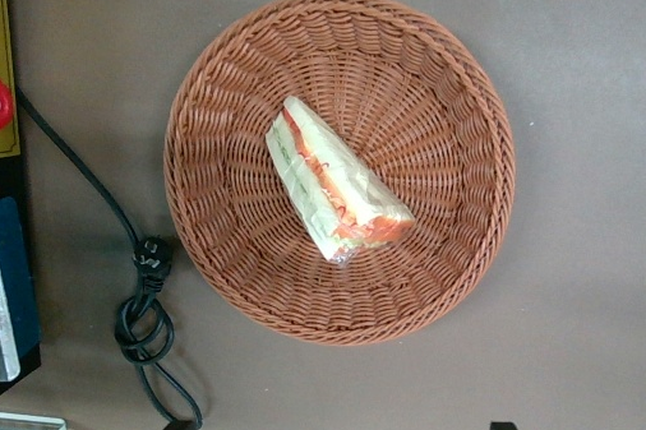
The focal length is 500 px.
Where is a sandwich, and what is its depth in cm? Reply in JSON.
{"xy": [335, 193], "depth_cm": 36.0}
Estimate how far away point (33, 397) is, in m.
0.57
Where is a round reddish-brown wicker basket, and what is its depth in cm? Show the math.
Pixel: (464, 125)
Endpoints: (164, 168), (515, 168)
Apparent span = 515 - 164 = 351 px
Actual span ≈ 29.1 cm
Depth = focal length × actual span / apparent span = 500 × 29.1 / 351 = 41.5 cm
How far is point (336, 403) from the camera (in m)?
0.55
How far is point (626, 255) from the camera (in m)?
0.48
